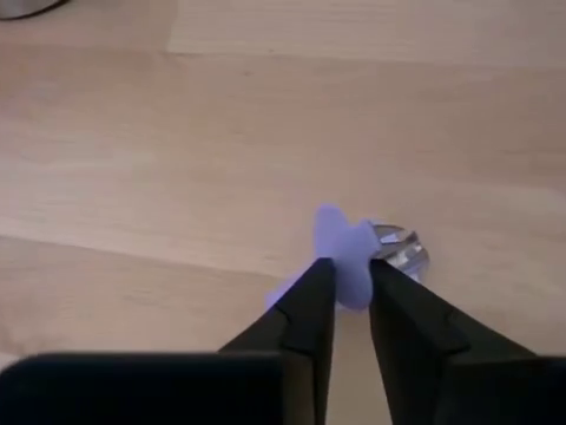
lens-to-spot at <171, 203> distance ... 168 mm
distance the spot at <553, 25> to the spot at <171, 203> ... 174 mm
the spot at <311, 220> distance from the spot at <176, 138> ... 72 mm
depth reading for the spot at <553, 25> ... 144 mm
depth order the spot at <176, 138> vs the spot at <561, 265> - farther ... the spot at <176, 138>
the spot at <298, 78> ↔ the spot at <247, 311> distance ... 100 mm
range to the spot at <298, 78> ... 165 mm
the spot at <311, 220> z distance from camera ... 152 mm
